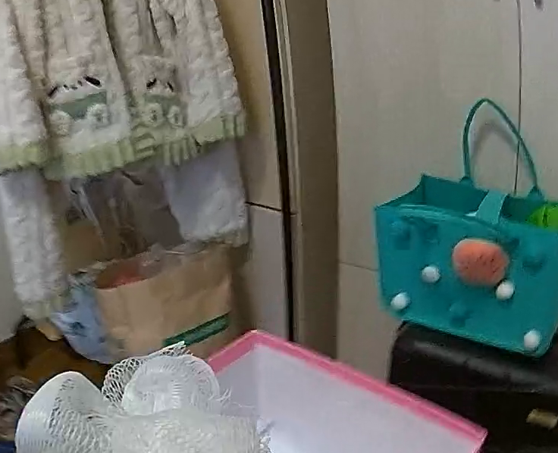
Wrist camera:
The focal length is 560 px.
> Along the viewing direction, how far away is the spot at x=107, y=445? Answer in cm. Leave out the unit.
11
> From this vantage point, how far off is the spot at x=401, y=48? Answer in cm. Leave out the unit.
96
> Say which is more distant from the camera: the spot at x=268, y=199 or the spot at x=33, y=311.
spot at x=268, y=199
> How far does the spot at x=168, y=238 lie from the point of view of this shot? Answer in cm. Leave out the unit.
153
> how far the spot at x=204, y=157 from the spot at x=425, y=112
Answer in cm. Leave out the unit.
54
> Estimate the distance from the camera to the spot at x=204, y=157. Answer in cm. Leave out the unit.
130
